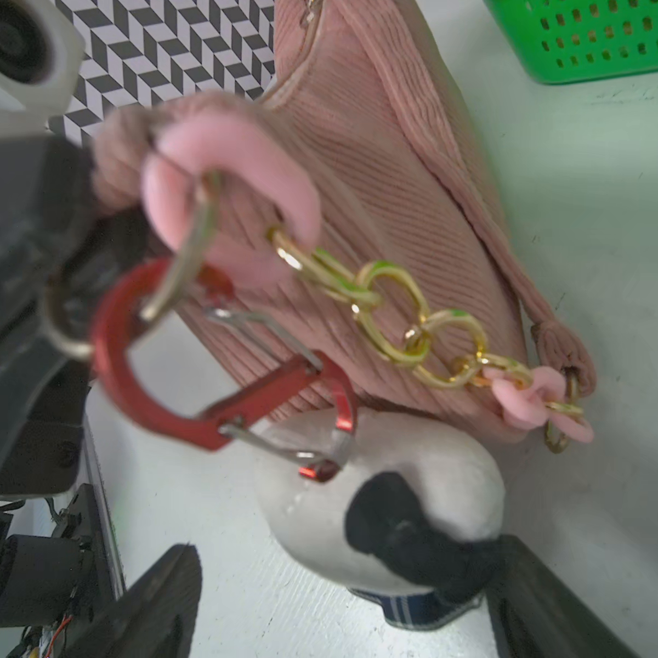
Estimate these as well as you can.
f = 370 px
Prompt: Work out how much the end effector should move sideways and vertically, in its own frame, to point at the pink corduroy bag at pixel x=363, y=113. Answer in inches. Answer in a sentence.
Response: In the gripper's own frame, pointing the fingers straight at the pink corduroy bag at pixel x=363, y=113 calls for a shift of 0.6 in right and 3.8 in up.

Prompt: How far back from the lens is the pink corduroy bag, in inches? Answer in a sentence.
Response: The range from the camera to the pink corduroy bag is 5.2 in.

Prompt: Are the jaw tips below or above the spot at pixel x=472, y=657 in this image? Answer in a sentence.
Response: In the image, the jaw tips are above the spot at pixel x=472, y=657.

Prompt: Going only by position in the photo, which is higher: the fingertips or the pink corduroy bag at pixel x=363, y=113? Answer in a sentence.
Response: The pink corduroy bag at pixel x=363, y=113 is higher in the photo.

